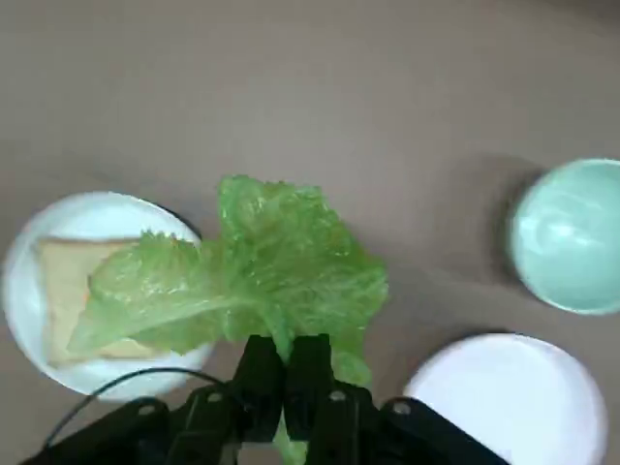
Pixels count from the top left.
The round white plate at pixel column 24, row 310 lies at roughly 32.9 centimeters from the camera.
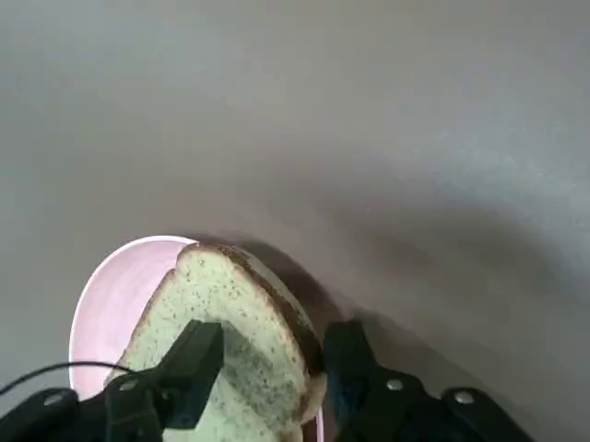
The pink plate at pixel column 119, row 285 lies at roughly 24.5 centimeters from the camera.
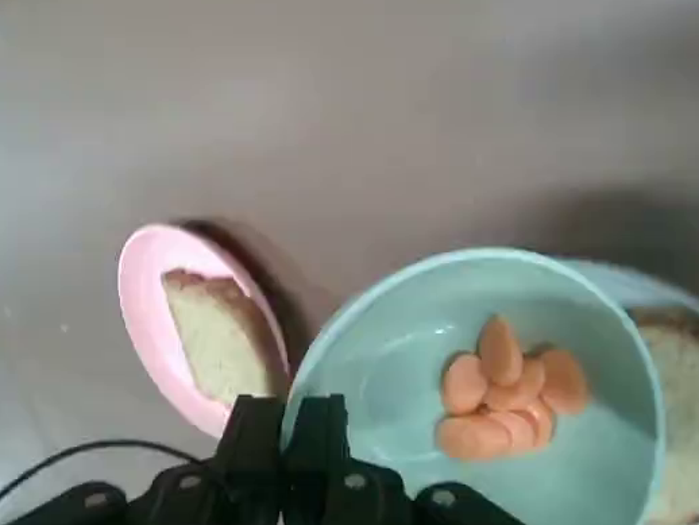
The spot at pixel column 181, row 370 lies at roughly 48.7 centimeters from the camera.
